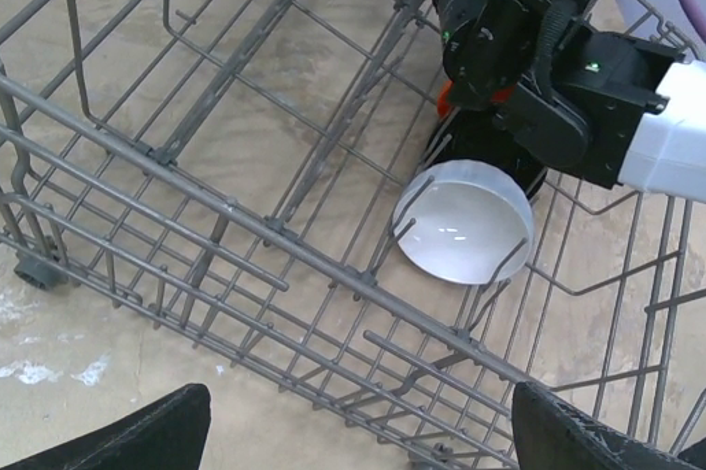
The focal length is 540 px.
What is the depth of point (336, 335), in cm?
46.2
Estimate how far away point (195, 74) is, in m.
0.48
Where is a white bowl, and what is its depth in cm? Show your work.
Position in the image: (472, 214)
Opposite edges: (394, 222), (532, 222)
Span in pixels = 532 − 394 = 138 px
Physical span ≈ 12.1 cm
Depth = focal length × physical span / span in pixels = 540 × 12.1 / 138 = 47.3 cm
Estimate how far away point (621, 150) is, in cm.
29.9
